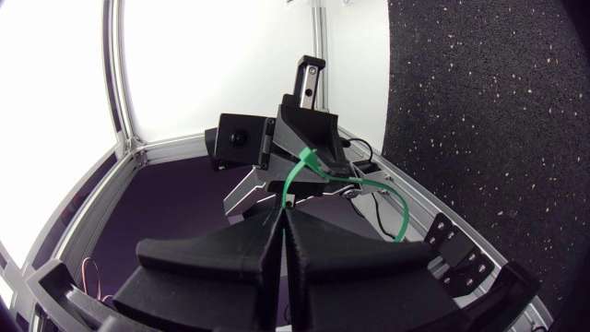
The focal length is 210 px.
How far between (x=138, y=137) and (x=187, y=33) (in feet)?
1.411

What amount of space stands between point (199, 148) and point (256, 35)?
45.5cm

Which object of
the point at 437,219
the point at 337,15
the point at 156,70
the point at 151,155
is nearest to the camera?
the point at 437,219

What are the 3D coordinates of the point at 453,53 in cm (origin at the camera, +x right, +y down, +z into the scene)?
(27.0, -16.5, 22.8)

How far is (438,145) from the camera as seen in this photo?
0.308m

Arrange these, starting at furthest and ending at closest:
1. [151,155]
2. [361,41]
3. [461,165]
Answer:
[151,155], [361,41], [461,165]

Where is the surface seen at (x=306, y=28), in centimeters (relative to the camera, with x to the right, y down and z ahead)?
(7.4, -46.9, 66.8)

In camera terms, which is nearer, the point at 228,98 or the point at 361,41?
the point at 361,41

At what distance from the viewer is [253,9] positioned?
596 mm

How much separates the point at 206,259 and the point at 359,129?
61.1 centimetres

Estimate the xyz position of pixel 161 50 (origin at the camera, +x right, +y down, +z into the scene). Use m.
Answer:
(-0.436, -0.369, 0.572)

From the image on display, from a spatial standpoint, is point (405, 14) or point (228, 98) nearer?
point (405, 14)

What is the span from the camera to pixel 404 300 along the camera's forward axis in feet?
0.103

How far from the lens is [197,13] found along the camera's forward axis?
551 millimetres

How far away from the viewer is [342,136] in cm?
64.5

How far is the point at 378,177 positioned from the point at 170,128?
71.4 cm

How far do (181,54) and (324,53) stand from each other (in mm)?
513

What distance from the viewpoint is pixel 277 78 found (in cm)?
73.0

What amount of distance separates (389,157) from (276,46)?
0.530 metres

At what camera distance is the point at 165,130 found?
698 millimetres

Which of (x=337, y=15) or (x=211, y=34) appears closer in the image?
(x=337, y=15)

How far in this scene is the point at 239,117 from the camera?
190mm

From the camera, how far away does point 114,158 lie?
0.577 m
